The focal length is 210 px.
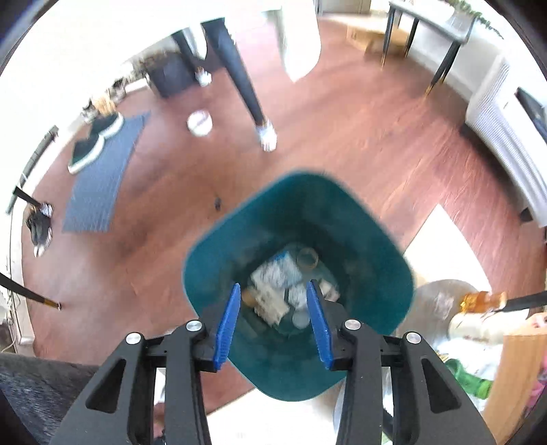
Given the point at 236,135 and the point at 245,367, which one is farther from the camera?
the point at 236,135

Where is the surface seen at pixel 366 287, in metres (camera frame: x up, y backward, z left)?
(-0.096, -0.324, -0.159)

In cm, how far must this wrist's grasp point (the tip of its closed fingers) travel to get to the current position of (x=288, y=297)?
34.0

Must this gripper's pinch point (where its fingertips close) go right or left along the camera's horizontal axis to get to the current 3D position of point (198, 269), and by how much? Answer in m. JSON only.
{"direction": "left", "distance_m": 0.094}

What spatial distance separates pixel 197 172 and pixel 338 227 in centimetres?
46.8

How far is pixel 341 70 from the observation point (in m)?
0.736

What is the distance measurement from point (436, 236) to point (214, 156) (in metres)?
0.723

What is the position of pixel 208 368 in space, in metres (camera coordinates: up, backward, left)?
(-0.049, -0.061, 0.023)

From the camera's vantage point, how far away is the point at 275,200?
10.98 inches

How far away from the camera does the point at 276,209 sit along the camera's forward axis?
30.7cm

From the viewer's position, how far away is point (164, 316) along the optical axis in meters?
0.474

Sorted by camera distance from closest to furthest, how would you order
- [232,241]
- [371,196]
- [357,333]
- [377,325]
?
[357,333] < [377,325] < [232,241] < [371,196]

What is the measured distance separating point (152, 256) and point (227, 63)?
0.526 m

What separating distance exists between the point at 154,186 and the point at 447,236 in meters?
0.942

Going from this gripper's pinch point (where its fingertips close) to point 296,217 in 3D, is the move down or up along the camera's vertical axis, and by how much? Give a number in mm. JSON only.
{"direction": "up", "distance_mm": 60}

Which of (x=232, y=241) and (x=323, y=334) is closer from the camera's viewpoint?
(x=323, y=334)

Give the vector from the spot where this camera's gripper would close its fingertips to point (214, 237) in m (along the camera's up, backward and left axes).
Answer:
(0.029, -0.115, 0.071)

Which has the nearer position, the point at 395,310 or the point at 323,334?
the point at 323,334

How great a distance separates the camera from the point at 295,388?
0.624 ft

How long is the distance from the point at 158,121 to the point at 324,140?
26.42 inches

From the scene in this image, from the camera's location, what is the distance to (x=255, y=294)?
0.454 metres

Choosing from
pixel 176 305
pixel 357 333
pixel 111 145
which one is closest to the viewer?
pixel 357 333

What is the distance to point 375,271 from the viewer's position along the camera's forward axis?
28.1 centimetres

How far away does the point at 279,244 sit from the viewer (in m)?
0.475

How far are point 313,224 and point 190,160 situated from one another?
46.2 cm

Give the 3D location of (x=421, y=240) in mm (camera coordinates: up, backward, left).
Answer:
(-25, -486, -418)

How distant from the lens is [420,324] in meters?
0.309
